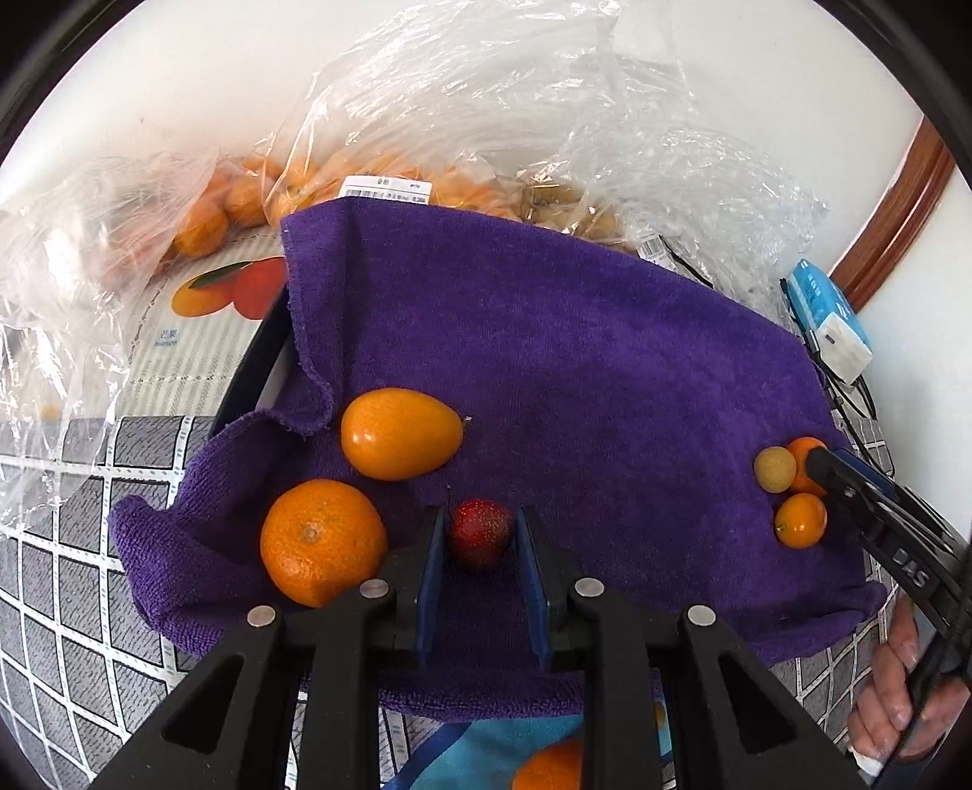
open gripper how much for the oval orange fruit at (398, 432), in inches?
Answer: 1.6 inches, roughly.
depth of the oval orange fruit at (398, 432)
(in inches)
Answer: Estimated at 4.5 inches.
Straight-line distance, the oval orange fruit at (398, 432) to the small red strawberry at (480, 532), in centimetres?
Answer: About 4.0 centimetres.
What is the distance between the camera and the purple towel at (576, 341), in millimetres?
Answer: Approximately 185 millimetres.
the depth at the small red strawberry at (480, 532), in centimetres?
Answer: That's 11.2 centimetres.
